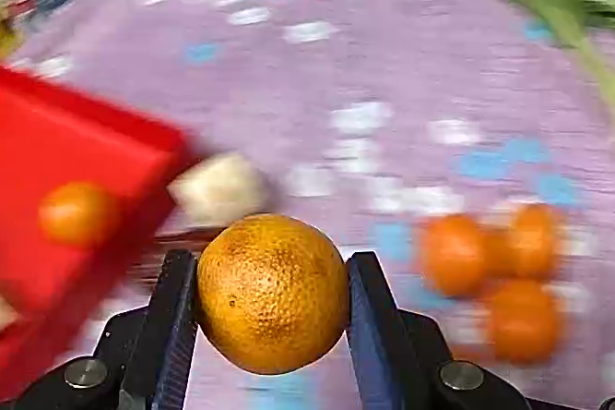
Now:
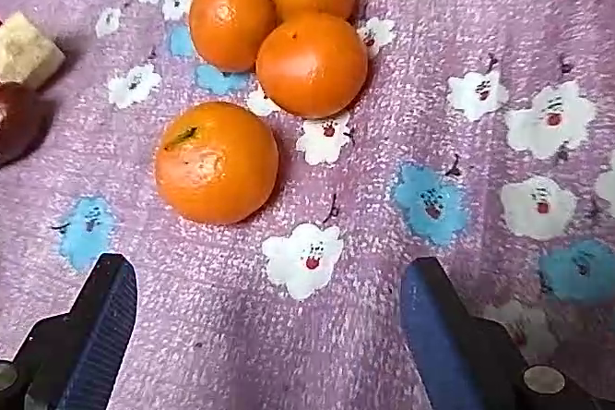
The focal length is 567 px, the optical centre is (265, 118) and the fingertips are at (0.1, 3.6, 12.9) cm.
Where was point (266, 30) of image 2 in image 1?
[483, 274]
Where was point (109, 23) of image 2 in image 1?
[302, 182]
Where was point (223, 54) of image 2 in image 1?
[449, 286]
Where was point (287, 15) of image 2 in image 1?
[508, 270]
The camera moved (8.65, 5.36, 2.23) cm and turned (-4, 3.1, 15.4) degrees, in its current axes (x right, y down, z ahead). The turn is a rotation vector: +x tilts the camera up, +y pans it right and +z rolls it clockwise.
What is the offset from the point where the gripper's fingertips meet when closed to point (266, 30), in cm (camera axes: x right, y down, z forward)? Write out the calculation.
In image 1: (483, 274)
Lens distortion: too large to triangulate
Depth by eye ≈ 18.9 cm
Right of the camera = (x − centre x) × depth / focal length = (266 − 265) × 18.9 / 567 = 0.0 cm
Down from the camera = (y − centre y) × depth / focal length = (30 − 118) × 18.9 / 567 = -2.9 cm
From the fingertips = (right, down, depth) − fingertips = (0.0, -2.9, 18.9) − (0.1, 3.6, 12.9) = (-0.1, -6.5, 6.0) cm
Would the fingertips close on that exact spot? no
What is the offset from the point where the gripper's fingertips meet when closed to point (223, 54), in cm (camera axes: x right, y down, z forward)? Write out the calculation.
In image 1: (449, 286)
Lens distortion: large, but it has little effect on this depth
With the camera's turn undone = (449, 286) rotated by (4, -3.1, -15.4) degrees = (445, 193)
Shift in x = 445 − 223 = 222 px
Pixels from centre = 445 − 265 = 180 px
Depth = (focal length × move right − pixels from centre × move ahead) / shift = (567 × 8.65 − 180 × 2.23) / 222 = (4904.55 − 401.4) / 222 = 4503.15 / 222 = 20.3 cm
Right of the camera = (x − centre x) × depth / focal length = (223 − 265) × 20.3 / 567 = -1.5 cm
Down from the camera = (y − centre y) × depth / focal length = (54 − 118) × 20.3 / 567 = -2.3 cm
From the fingertips = (right, down, depth) − fingertips = (-1.5, -2.3, 20.3) − (0.1, 3.6, 12.9) = (-1.6, -5.9, 7.4) cm
Would the fingertips close on that exact spot? no
